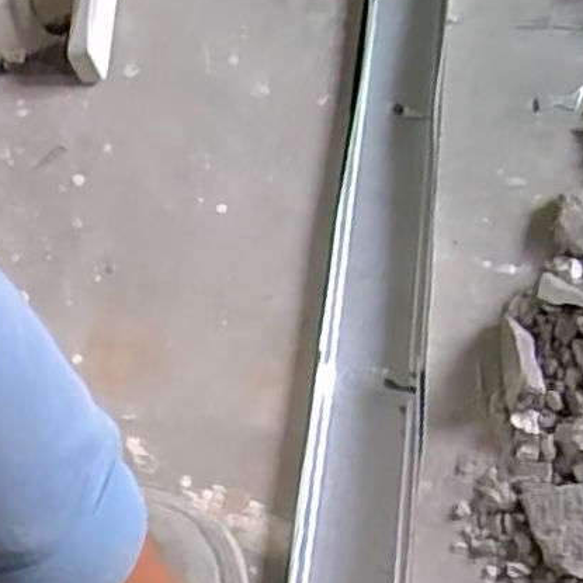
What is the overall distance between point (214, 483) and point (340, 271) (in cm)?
19.4

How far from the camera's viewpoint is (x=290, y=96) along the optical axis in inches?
29.21

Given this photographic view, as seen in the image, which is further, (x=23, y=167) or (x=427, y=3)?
(x=427, y=3)

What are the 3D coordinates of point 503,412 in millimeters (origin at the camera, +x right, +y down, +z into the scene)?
(149, 85, 605)

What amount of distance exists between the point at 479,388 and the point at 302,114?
0.280m

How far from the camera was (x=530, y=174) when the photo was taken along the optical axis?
710 mm

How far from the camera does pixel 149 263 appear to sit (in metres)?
0.665

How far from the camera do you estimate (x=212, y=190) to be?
69.6 centimetres

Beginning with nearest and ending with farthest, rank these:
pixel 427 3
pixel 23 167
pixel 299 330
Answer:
1. pixel 299 330
2. pixel 23 167
3. pixel 427 3

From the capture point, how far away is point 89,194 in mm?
701

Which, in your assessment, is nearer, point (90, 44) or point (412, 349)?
point (412, 349)

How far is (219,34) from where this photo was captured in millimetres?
766

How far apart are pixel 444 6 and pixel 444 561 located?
50.7cm

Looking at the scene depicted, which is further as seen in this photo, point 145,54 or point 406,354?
point 145,54

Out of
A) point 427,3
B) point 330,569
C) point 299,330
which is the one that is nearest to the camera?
point 330,569

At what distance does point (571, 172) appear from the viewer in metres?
0.712

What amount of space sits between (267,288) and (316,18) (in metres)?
0.296

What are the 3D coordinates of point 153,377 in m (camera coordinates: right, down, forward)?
(-0.100, 0.062, 0.617)

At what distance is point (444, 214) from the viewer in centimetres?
69.2

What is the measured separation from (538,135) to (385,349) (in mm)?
246

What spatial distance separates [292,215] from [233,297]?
89 mm

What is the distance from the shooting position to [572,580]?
55.3cm

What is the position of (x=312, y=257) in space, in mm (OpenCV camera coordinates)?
(16, -27, 668)
